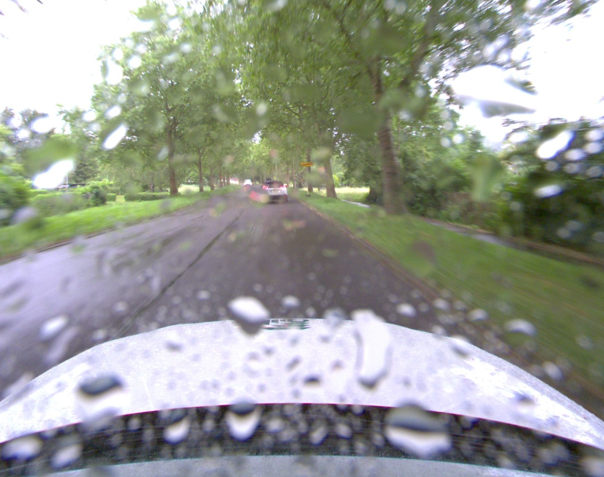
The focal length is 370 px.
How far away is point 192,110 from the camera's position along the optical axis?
112ft

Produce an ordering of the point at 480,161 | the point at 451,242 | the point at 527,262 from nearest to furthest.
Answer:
the point at 527,262 < the point at 451,242 < the point at 480,161

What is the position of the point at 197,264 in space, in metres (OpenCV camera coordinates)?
(-1.98, 0.45, 6.90)

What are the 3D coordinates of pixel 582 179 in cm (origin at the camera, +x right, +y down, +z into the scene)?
(919, -200, 1281)

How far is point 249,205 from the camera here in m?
23.0

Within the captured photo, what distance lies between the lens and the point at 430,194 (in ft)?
82.8

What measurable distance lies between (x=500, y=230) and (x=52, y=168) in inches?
3193

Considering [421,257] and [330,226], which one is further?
[330,226]

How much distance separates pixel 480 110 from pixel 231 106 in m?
24.7

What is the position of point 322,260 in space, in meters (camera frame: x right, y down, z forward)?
(0.34, 0.38, 7.03)

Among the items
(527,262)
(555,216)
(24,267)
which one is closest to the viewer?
(527,262)

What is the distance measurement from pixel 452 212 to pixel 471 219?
70.5 inches

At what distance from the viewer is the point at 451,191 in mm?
23486

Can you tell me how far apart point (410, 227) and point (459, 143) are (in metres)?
28.8

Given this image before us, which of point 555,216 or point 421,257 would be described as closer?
point 421,257

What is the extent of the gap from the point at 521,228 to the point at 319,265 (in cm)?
1379

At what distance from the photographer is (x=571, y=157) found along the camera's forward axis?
46.1 ft

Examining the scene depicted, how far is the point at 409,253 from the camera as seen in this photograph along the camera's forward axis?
6.98 metres

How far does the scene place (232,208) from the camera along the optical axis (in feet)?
68.3

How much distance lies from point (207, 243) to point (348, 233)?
3922 mm

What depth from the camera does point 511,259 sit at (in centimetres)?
648

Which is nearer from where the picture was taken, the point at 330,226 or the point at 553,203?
the point at 330,226

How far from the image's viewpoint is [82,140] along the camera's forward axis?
27807mm
